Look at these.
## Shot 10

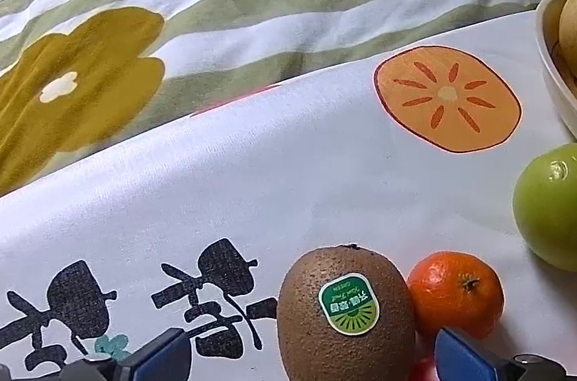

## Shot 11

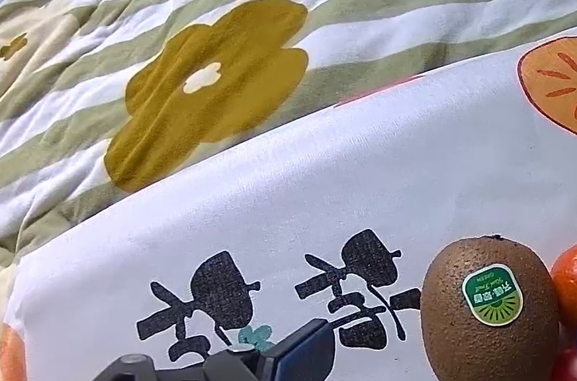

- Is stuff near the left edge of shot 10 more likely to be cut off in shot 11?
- no
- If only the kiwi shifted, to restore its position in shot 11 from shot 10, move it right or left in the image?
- right
